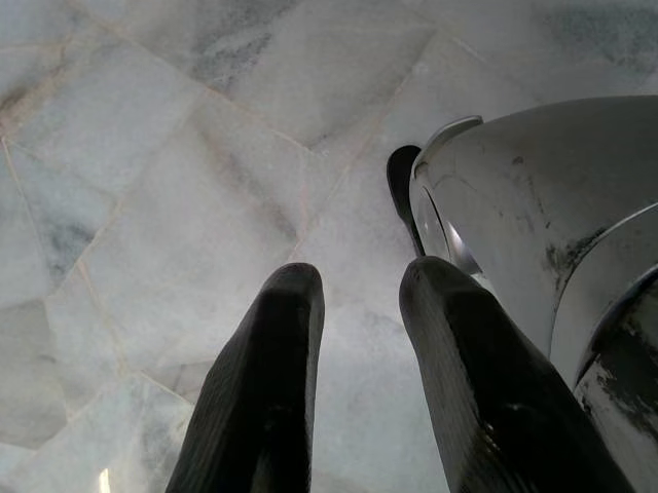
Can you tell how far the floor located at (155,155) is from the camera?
66.1 cm.
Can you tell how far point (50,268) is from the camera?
70.3 cm.
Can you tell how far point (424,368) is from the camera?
8.4 cm.
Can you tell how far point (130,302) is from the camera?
69.5 cm.
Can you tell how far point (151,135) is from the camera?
65.7 cm.
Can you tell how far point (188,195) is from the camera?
66.2 cm.
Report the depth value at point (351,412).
67.8 cm.
